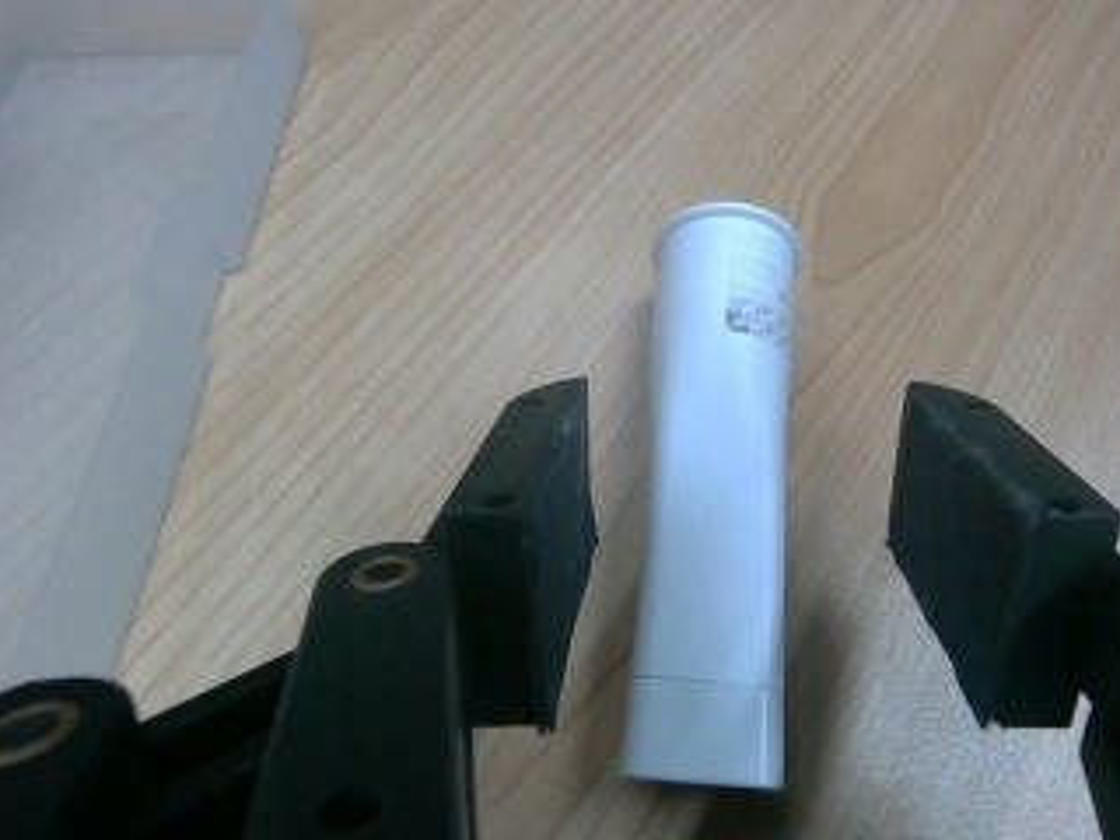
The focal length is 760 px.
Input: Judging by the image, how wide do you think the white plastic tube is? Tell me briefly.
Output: The white plastic tube is approximately 1.9 cm in width.
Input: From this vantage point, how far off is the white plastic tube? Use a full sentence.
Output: The camera is separated from the white plastic tube by 11.1 cm.
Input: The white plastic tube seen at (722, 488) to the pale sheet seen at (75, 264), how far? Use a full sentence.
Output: The straight-line distance between the white plastic tube and the pale sheet is 14.3 cm.
